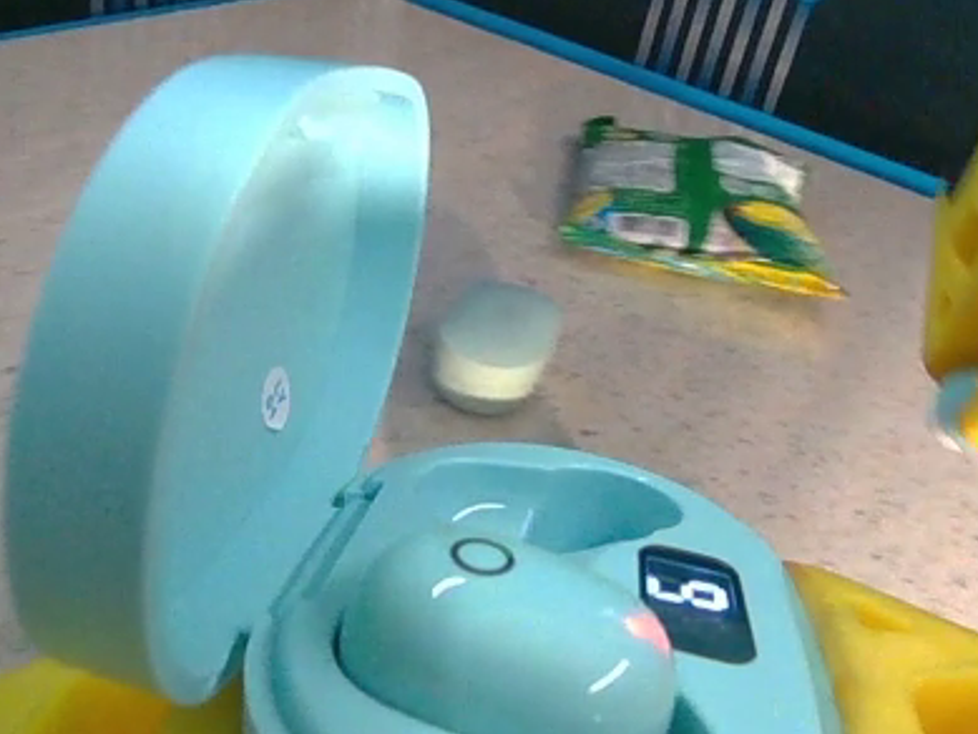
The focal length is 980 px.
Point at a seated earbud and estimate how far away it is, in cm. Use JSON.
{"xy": [478, 634], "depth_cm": 5.6}
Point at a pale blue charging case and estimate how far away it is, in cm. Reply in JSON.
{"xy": [194, 514], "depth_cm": 6.4}
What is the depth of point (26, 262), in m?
0.37
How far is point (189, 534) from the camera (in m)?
0.06
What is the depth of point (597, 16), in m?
0.79
